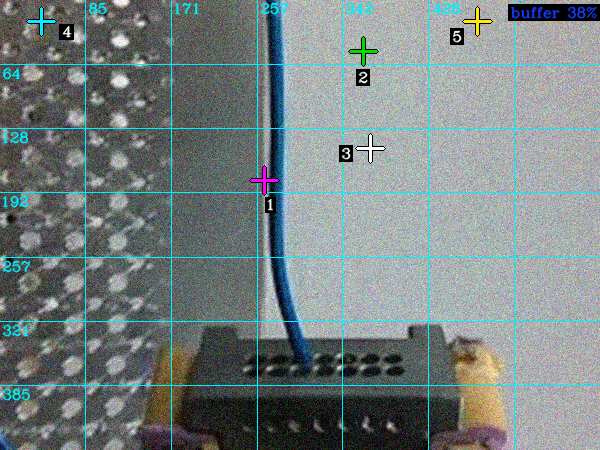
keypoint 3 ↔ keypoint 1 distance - 0.062m
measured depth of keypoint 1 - 0.397m
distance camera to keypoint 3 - 0.412m
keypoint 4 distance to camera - 0.375m
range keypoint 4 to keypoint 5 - 0.231m
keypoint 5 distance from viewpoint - 0.433m
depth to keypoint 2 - 0.415m
